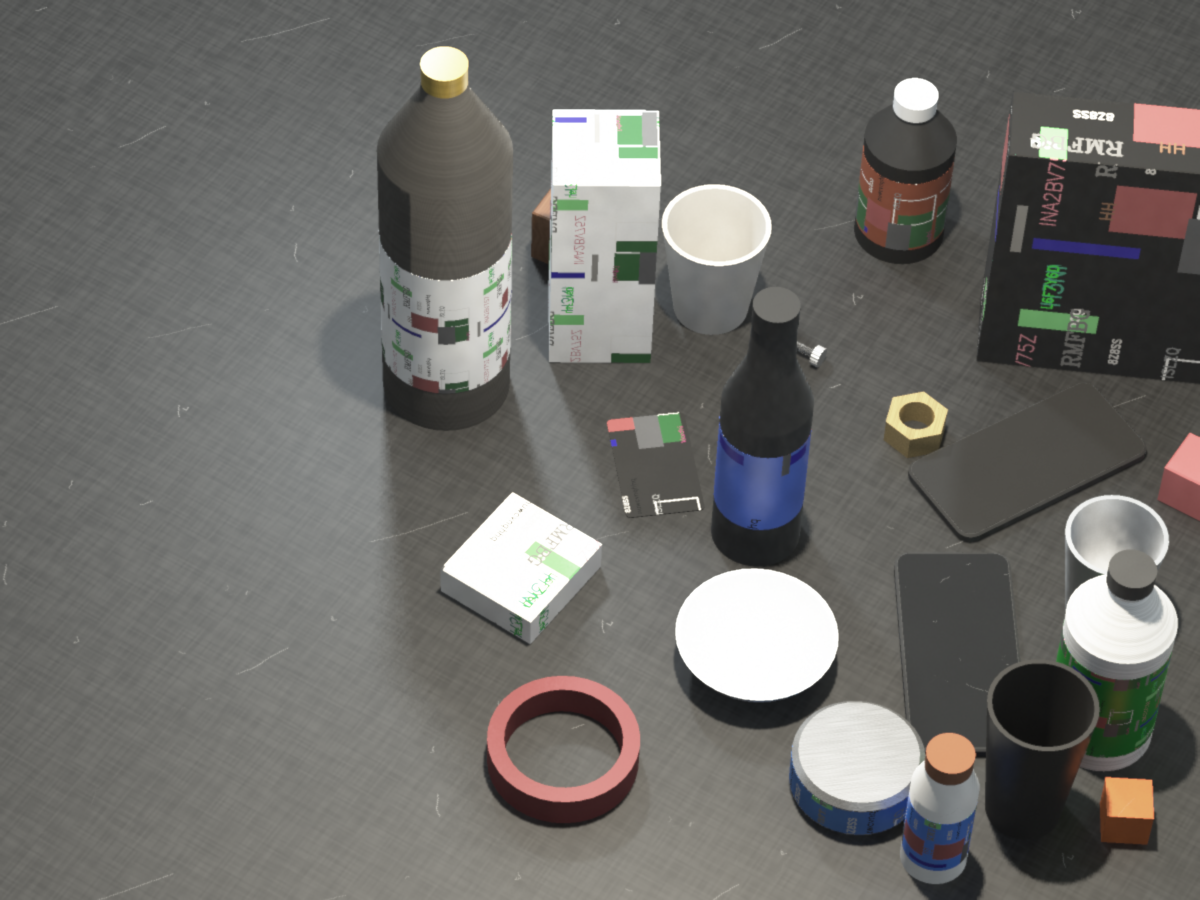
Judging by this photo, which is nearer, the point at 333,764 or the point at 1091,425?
the point at 333,764

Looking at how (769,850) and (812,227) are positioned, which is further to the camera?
(812,227)

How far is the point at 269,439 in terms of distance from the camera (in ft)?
8.662

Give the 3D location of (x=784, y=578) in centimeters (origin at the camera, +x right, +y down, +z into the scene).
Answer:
(12.1, 8.4, 254.1)

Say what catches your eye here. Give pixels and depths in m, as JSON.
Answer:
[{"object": "bottle", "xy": [905, 177], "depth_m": 2.687}, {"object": "cup", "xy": [714, 255], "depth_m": 2.724}]

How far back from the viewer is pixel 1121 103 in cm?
257.1

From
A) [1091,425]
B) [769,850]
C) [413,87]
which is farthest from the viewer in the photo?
[413,87]

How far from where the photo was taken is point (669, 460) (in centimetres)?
263.7

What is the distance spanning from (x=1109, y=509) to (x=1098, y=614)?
0.151 meters

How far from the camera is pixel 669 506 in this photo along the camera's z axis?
261.2cm

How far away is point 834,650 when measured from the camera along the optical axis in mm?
2505

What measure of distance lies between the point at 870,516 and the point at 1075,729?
26.1 cm

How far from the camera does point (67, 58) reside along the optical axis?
9.396ft

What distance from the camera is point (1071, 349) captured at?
8.793 feet

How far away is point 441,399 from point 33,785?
0.391 meters

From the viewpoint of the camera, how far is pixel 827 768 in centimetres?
243.9

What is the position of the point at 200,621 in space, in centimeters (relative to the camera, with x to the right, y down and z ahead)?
(-26.3, 11.3, 254.1)

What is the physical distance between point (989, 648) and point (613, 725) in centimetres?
25.6
